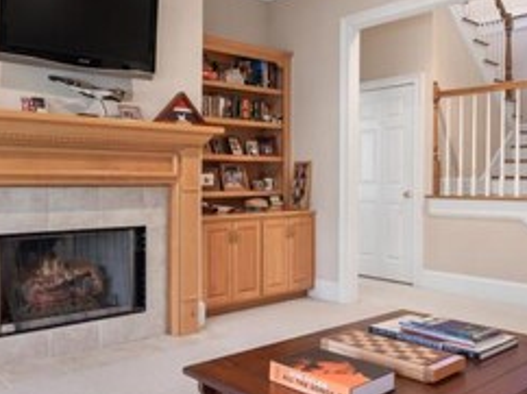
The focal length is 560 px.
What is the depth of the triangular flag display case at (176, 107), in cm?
379.7
